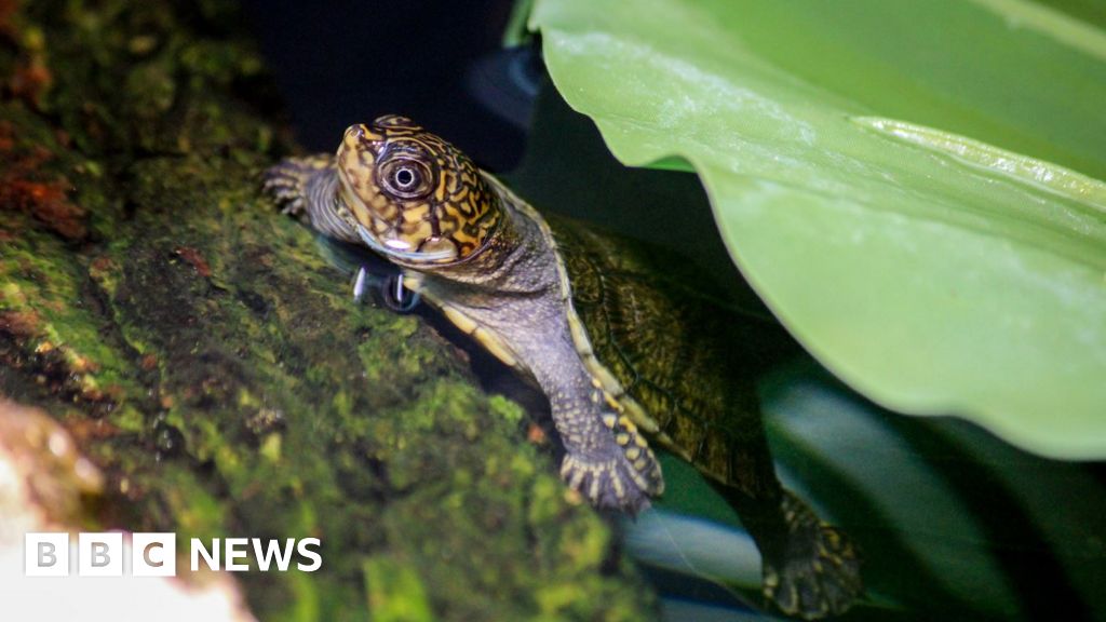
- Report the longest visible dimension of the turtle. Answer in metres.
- 0.115 m
